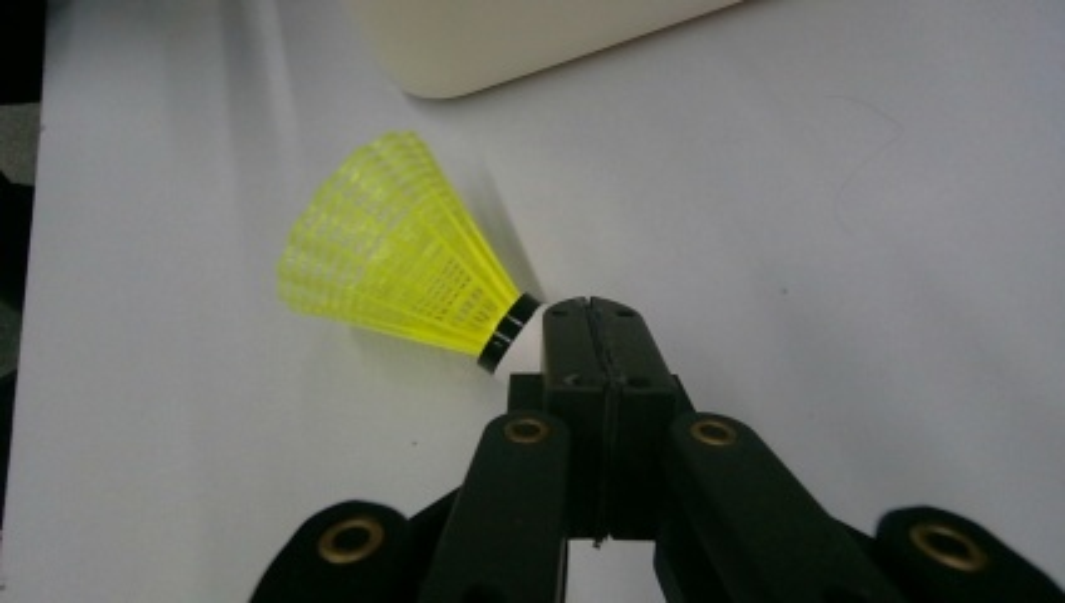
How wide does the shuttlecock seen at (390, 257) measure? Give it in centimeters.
5.9
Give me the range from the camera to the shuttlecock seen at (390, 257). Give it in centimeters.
15.3
